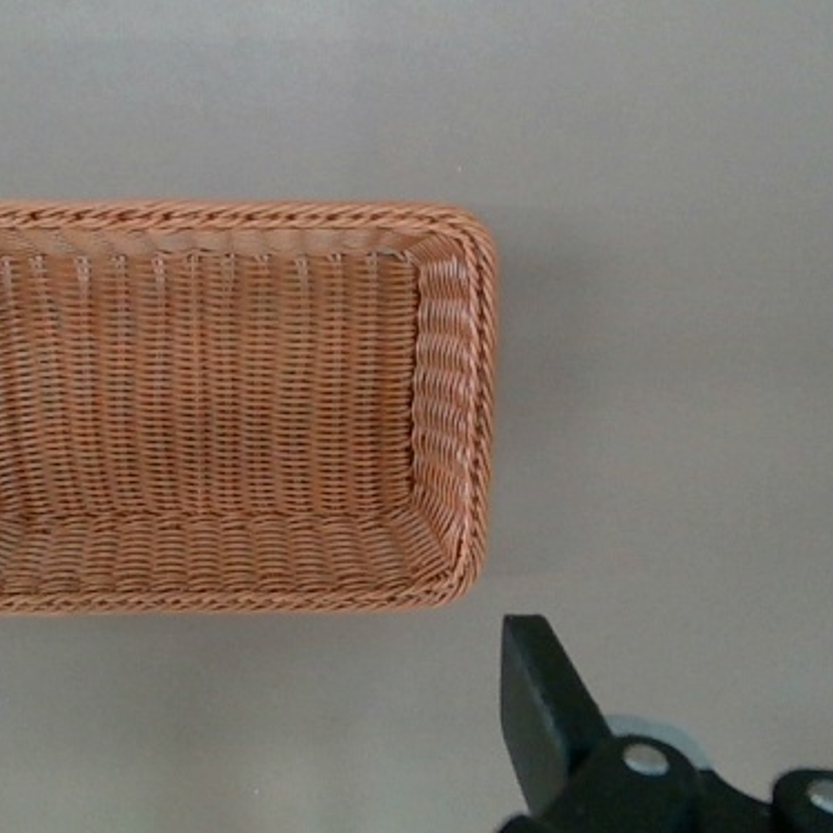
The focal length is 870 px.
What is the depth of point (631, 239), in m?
0.531
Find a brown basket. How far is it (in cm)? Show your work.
Position in the image: (177, 410)
Edge pixels: (179, 203), (179, 609)
Span in the image = 609 - 203 = 406 px
Actual span ~ 23.8 cm
Distance from the camera = focal length * actual span / span in the image = 870 * 23.8 / 406 = 51.0 cm
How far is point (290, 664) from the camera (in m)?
0.591
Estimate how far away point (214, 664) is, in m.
0.589
